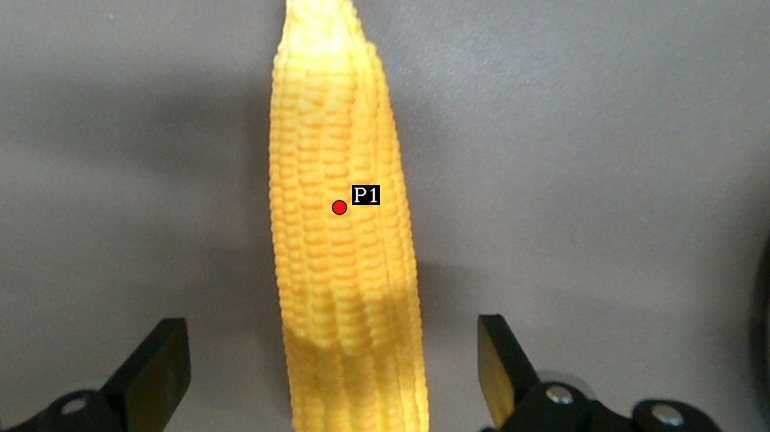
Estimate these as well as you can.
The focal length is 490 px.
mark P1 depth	14.5 cm.
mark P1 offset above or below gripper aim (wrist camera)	Up by 4.3 cm.
